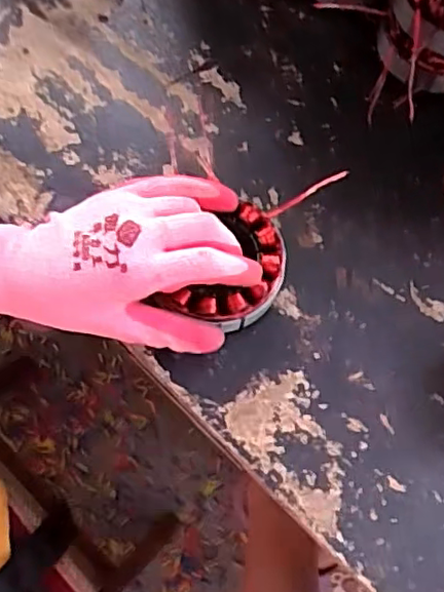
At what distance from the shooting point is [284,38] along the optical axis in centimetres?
50.0

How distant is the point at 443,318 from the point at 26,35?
379 mm

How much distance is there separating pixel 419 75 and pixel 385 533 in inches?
12.31

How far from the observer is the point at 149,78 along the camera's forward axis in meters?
0.48

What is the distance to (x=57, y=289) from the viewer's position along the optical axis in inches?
14.04

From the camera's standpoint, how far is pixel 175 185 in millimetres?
375

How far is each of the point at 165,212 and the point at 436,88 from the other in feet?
0.80

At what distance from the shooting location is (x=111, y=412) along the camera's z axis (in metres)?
0.96

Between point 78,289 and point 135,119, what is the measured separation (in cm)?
17.4

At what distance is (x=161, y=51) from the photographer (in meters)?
0.49

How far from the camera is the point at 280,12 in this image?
503 mm

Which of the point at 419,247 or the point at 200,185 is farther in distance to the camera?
the point at 419,247

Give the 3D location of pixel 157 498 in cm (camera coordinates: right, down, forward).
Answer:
(-9.2, 29.1, 93.6)

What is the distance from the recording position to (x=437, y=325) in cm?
42.8

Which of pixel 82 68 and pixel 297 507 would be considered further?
pixel 82 68

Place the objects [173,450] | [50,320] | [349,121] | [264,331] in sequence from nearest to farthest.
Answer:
[50,320] < [264,331] < [349,121] < [173,450]

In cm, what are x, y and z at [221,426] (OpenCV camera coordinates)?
(0.0, 8.1, 40.3)

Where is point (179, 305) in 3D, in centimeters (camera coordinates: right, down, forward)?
(-2.6, 0.5, 38.7)

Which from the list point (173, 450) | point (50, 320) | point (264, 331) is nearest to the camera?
point (50, 320)

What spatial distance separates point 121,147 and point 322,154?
0.486 feet

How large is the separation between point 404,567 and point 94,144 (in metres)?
0.35

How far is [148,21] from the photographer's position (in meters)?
0.50

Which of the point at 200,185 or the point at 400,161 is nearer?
the point at 200,185
